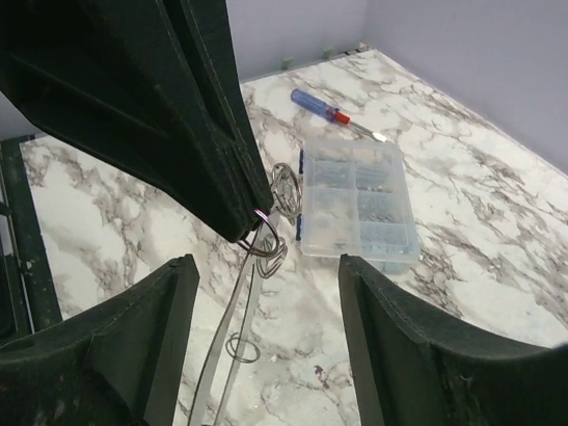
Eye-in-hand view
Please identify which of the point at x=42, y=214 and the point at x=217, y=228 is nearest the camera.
The point at x=217, y=228.
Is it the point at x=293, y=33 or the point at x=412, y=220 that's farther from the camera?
The point at x=293, y=33.
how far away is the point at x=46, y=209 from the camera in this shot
0.529m.
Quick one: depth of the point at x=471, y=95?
0.730m.
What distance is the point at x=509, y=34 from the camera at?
0.634m.
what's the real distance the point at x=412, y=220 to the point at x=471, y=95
0.378m.
